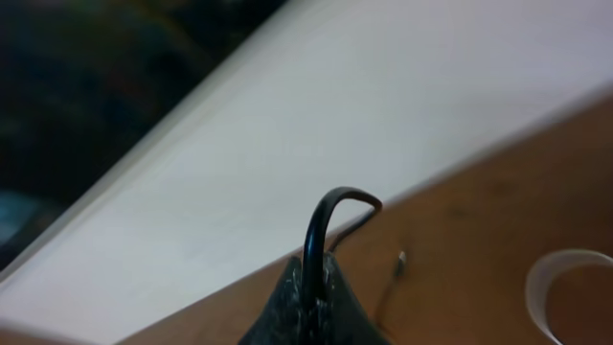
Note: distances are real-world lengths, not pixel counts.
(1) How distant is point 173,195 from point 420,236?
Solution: 44.7 centimeters
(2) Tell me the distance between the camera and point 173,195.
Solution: 57.7 centimeters
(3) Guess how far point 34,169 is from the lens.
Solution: 61.4 centimeters
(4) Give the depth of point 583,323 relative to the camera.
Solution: 33.8 centimeters
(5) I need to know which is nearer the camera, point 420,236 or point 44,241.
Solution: point 420,236
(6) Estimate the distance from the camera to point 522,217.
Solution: 44.2 centimeters
